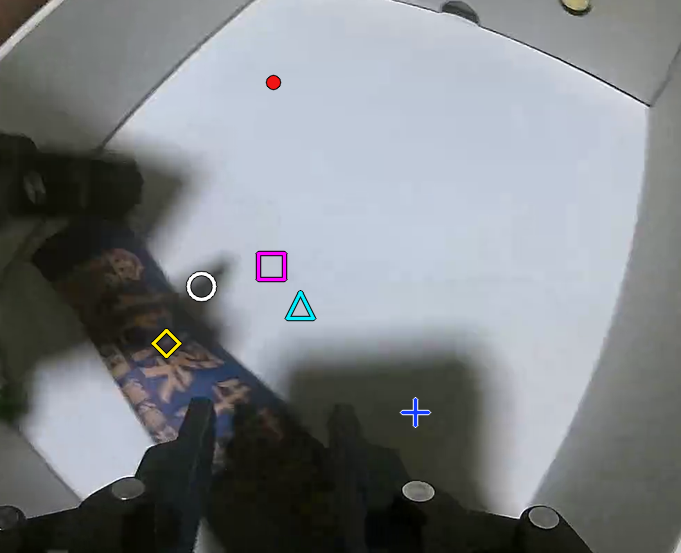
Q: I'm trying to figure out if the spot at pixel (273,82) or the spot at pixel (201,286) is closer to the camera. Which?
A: the spot at pixel (201,286)
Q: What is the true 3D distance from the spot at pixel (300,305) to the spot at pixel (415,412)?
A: 6.7 centimetres
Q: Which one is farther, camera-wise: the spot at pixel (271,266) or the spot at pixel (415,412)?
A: the spot at pixel (271,266)
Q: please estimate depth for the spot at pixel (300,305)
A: 18.3 centimetres
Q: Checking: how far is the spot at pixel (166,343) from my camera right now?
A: 16.3 centimetres
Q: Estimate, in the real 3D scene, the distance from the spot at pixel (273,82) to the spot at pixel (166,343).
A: 16.2 centimetres
